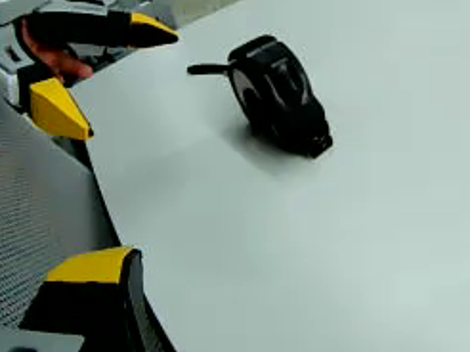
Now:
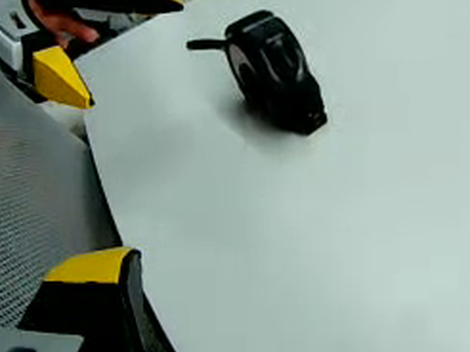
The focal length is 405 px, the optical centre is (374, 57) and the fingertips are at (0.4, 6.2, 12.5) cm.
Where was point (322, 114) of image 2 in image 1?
[327, 138]
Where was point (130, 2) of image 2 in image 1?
[125, 35]
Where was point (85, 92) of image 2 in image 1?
[83, 123]
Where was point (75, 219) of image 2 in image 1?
[81, 242]
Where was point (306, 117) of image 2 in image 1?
[312, 140]
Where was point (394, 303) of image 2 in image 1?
[394, 310]
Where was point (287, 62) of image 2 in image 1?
[292, 86]
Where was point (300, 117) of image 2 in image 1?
[306, 140]
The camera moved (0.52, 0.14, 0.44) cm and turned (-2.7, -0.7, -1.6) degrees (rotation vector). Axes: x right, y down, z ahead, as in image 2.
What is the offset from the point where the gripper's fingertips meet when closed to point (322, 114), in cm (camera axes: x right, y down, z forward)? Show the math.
In image 1: (327, 138)
Lens distortion: small
Without the rotation = (327, 138) rotated by (2.7, 0.7, 1.6) degrees = (330, 117)
Shift in x = 330 - 322 = 8 px, too small to triangulate
Depth ~ 32.7 cm
Right of the camera = (x - centre x) * depth / focal length = (322 - 374) * 32.7 / 405 = -4.2 cm
Down from the camera = (y - centre y) * depth / focal length = (114 - 57) * 32.7 / 405 = 4.6 cm
Offset = (right, down, depth) - fingertips = (-4.2, 4.6, 32.7) - (0.4, 6.2, 12.5) = (-4.6, -1.6, 20.2) cm
If I closed now, would that point be between the fingertips? no
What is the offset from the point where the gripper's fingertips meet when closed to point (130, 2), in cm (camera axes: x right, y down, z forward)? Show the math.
In image 1: (125, 35)
Lens distortion: too large to triangulate
Depth ~ 27.2 cm
Right of the camera ~ -18.9 cm
Down from the camera ~ -4.3 cm
Offset = (right, down, depth) - fingertips = (-18.9, -4.3, 27.2) - (0.4, 6.2, 12.5) = (-19.3, -10.5, 14.7) cm
If I closed now, would that point be between the fingertips? no
